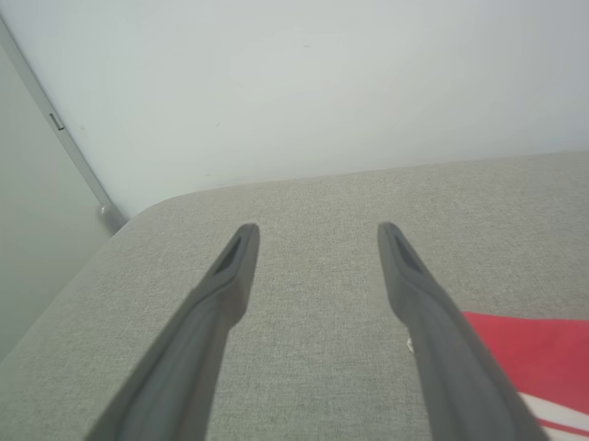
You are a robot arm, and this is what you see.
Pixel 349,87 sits 55.4 cm from the camera.
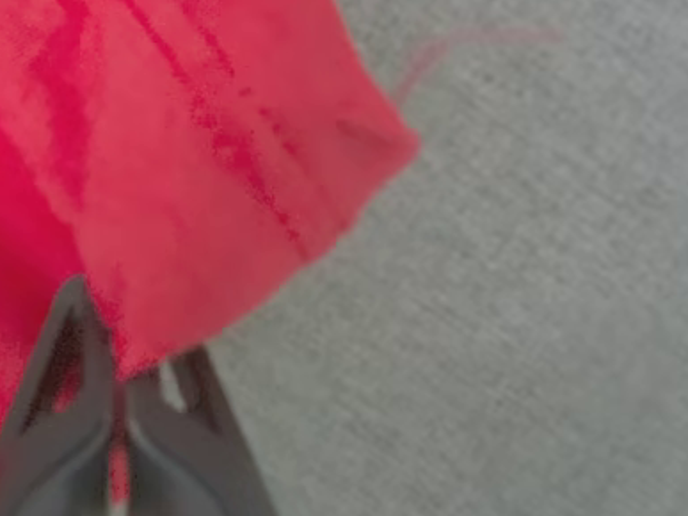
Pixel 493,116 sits 18.0 cm from the camera.
